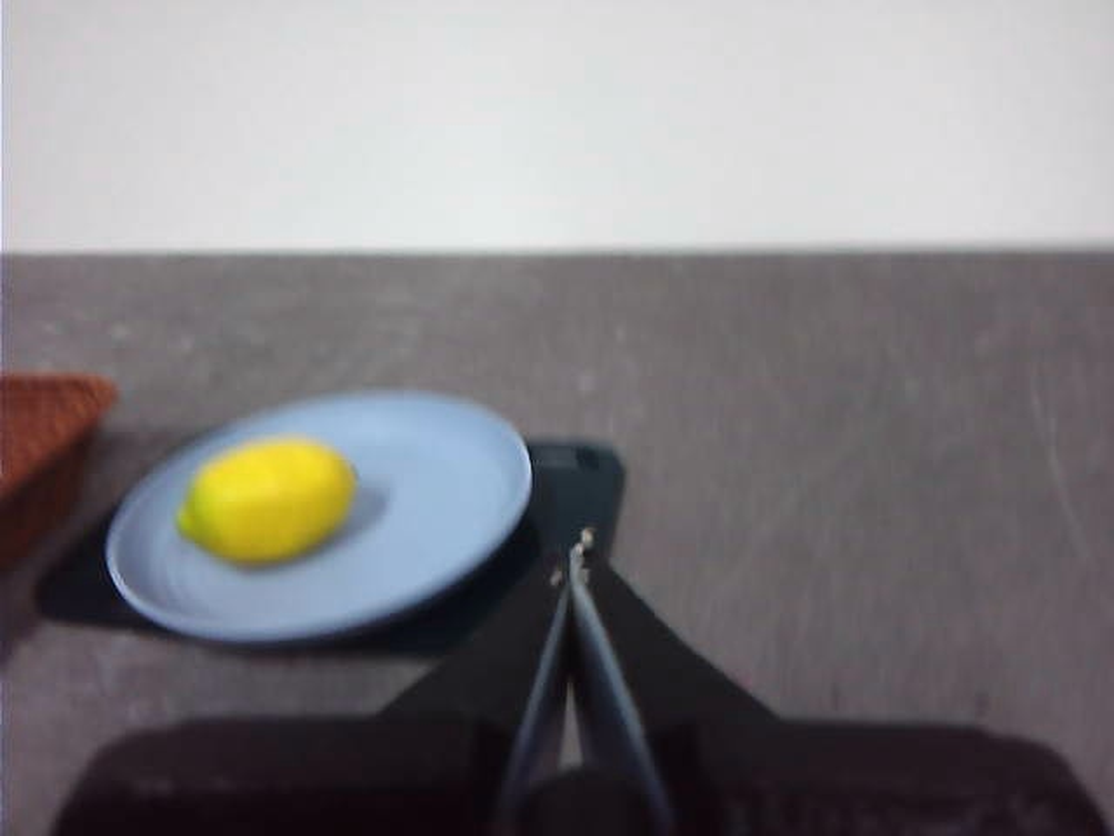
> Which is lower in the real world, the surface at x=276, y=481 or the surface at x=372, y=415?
The surface at x=372, y=415
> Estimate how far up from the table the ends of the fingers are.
Approx. 17 cm
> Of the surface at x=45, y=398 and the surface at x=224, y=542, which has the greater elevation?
The surface at x=45, y=398
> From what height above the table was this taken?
Approx. 26 cm
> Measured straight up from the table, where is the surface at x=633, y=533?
Approx. 0 cm
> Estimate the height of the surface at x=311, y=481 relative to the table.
Approx. 5 cm
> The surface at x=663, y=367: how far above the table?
Approx. 0 cm
